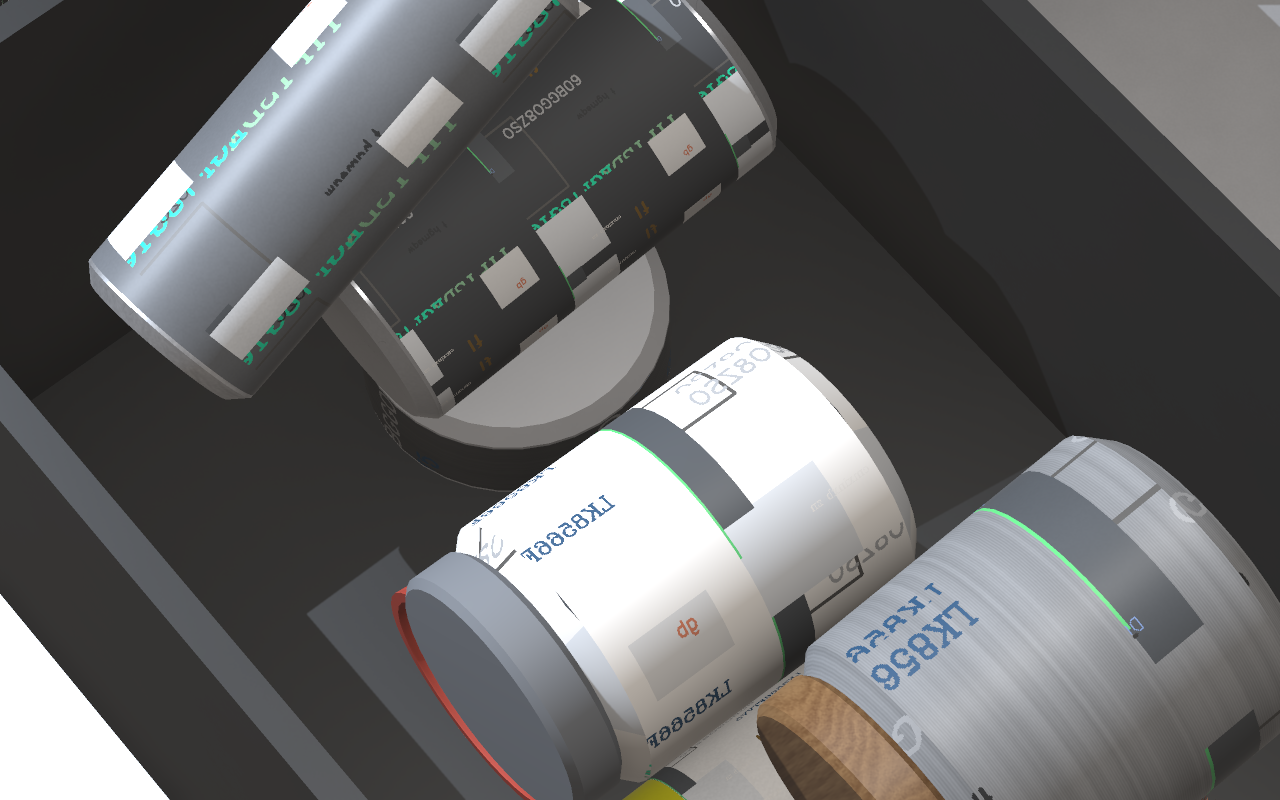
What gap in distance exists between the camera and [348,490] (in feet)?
4.07

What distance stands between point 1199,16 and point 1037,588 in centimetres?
30.1

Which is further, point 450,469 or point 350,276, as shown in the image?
point 450,469

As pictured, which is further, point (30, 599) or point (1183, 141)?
point (1183, 141)

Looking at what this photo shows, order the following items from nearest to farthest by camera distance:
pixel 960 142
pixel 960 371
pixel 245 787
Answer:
1. pixel 245 787
2. pixel 960 142
3. pixel 960 371

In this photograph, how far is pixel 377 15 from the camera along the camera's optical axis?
3.651 ft

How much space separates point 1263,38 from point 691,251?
0.583 ft

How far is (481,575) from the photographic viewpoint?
1081mm

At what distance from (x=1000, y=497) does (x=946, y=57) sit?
127 millimetres

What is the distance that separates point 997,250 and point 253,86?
20.8 cm

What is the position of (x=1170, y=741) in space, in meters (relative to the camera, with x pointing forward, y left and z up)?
(1.058, -0.123, -0.079)

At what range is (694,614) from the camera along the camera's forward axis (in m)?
1.08

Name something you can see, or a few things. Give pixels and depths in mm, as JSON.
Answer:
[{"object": "can", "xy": [557, 197], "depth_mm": 1166}]

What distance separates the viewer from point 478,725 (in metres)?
1.12

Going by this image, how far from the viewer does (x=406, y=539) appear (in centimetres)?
123.4

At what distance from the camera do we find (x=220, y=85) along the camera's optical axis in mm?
1200

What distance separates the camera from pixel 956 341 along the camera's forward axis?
125.8cm

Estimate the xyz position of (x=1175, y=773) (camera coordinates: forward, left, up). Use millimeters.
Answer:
(1063, -125, -87)
